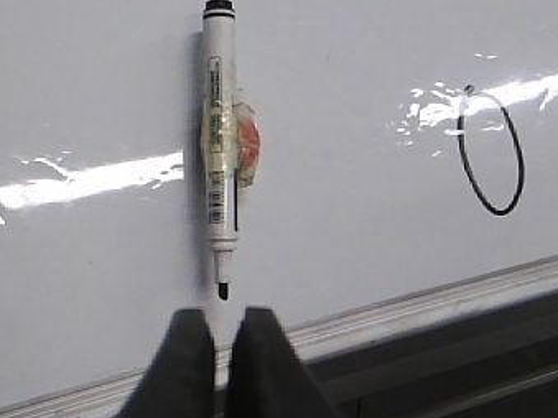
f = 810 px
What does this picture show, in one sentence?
It shows an uncapped white marker against a shiny whiteboard with a black oval drawn on it, seen from above a pair of dark gripper fingers.

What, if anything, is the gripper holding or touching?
The gripper doesn't appear to be holding anything between its dark fingers.

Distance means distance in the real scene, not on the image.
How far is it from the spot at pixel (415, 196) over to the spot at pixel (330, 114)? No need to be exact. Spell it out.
six centimetres

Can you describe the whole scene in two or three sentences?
A white marker with a black tip points downward in front of a glossy whiteboard, with something red and some clear or yellowish material attached around its middle. A black oval loop is drawn on the board to the right, and bright light reflects off the surface. Dark gripper fingers show at the bottom, near the board's pale lower frame.

